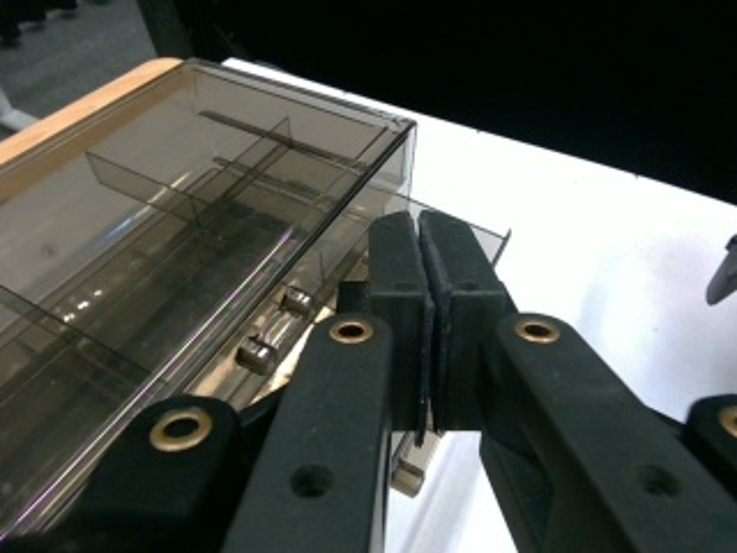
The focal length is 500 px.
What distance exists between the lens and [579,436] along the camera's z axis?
5.6cm

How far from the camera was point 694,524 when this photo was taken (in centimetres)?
4.4

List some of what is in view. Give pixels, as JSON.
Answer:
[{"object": "box", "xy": [123, 252]}]

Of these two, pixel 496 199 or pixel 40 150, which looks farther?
pixel 496 199

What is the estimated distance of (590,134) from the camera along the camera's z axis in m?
0.512

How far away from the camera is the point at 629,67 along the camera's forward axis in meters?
0.463

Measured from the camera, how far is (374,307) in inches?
3.37

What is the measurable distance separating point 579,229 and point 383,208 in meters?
0.163

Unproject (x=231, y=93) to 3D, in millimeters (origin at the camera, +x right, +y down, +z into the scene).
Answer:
(-72, -97, 265)

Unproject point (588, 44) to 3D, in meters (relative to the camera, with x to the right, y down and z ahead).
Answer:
(0.213, -0.224, 0.475)

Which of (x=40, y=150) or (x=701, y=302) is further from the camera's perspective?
(x=701, y=302)

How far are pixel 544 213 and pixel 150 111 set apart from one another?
253mm

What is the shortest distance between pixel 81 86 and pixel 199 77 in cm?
175.3

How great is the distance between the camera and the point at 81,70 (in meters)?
1.765

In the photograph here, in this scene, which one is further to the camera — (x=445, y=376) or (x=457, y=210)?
(x=457, y=210)

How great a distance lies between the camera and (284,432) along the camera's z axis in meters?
0.059

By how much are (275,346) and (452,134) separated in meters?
0.293

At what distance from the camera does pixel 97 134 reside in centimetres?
23.5
